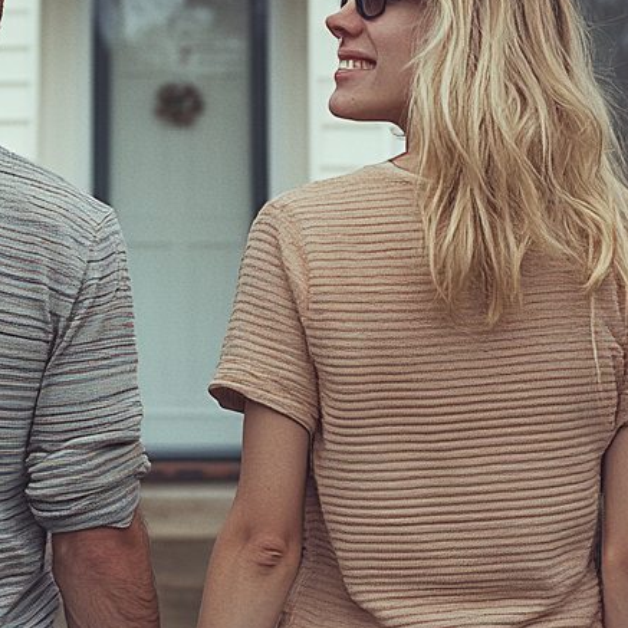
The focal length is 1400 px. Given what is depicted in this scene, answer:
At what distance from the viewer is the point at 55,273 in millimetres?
1481

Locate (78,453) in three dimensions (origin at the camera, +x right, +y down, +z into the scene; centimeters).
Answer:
(-26, 15, 151)

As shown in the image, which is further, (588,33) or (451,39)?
(588,33)

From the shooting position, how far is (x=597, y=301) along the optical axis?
168cm

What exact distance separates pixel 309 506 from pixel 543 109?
55 centimetres

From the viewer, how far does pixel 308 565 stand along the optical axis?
169 cm

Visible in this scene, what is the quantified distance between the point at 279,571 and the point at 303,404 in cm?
20

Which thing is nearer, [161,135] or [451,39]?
[451,39]

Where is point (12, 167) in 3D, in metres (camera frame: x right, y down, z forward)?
(-0.33, -0.16, 1.50)

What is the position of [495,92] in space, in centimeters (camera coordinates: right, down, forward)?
(21, -26, 164)

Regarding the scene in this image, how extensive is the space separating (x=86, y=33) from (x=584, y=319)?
5.77 meters

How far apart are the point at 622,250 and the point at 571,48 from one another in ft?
0.87

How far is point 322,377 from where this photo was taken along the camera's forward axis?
1618 millimetres

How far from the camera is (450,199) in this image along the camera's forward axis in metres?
1.61

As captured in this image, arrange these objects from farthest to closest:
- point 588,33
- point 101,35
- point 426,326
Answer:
point 101,35
point 588,33
point 426,326

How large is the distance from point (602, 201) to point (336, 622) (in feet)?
1.91

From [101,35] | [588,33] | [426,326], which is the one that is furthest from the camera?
[101,35]

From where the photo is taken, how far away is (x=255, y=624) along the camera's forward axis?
169 cm

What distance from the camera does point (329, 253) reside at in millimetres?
1620

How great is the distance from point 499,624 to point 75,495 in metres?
0.50

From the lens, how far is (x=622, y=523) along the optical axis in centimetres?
174

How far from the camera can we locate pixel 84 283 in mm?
1510
